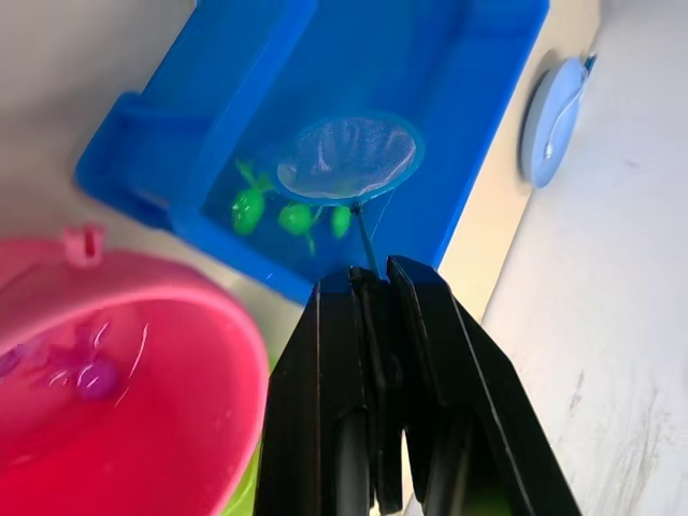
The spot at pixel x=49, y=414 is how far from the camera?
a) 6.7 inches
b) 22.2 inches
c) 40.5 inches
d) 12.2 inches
a)
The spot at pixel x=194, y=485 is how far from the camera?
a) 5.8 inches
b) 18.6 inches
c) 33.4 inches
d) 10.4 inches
a)
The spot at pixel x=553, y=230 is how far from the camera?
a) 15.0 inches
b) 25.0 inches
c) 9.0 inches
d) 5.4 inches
b)
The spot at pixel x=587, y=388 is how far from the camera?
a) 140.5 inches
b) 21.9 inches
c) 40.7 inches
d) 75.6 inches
b)
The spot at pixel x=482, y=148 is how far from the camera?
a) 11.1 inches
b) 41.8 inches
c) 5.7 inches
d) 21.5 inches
a)
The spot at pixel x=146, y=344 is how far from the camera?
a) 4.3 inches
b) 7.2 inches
b)
